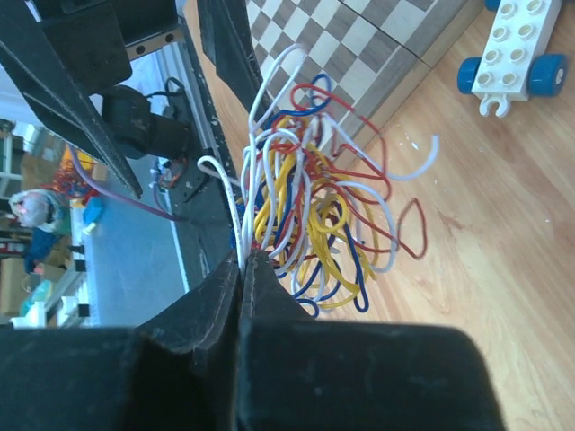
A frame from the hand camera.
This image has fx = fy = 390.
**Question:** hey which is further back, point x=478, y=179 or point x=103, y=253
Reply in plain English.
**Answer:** Probably point x=103, y=253.

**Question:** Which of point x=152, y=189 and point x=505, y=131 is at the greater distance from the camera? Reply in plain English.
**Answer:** Looks like point x=152, y=189.

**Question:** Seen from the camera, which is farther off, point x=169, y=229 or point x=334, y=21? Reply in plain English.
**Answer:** point x=169, y=229

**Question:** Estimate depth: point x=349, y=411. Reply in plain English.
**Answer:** I'd say 3.0 cm.

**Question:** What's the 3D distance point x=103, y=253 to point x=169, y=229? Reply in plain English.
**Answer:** Estimated: 28.5 cm.

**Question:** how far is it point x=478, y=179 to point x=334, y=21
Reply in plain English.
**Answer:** About 21.3 cm, straight-line.

